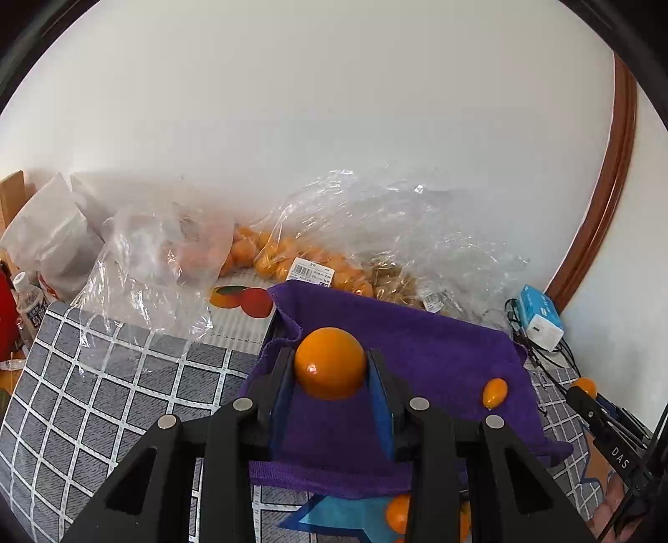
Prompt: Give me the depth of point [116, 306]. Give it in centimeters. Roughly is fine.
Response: 21

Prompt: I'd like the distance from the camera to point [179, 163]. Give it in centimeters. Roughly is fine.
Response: 33

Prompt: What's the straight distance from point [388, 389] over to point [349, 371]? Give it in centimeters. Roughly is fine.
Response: 2

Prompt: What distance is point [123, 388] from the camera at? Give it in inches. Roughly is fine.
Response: 7

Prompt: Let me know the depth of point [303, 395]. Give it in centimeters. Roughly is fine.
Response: 22

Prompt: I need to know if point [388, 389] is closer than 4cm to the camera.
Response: No.

